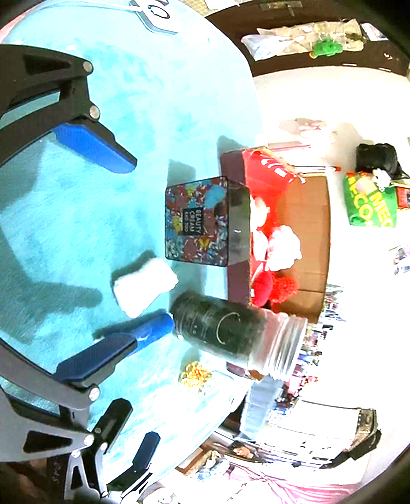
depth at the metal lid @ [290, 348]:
11 cm
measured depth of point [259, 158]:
25 cm
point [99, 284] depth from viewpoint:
13 cm
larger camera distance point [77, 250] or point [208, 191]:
Point [208, 191]
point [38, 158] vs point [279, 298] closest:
Point [38, 158]
